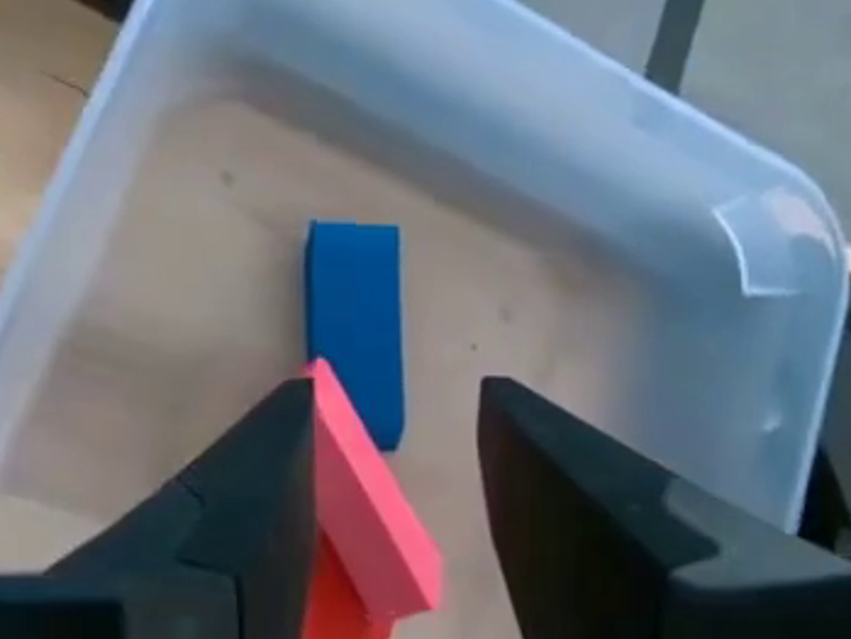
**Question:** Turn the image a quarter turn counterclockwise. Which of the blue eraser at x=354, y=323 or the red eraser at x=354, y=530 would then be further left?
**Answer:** The blue eraser

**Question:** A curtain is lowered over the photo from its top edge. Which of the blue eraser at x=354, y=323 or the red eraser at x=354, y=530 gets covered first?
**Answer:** The blue eraser

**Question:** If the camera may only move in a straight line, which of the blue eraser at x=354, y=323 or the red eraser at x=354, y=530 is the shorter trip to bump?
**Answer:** The red eraser

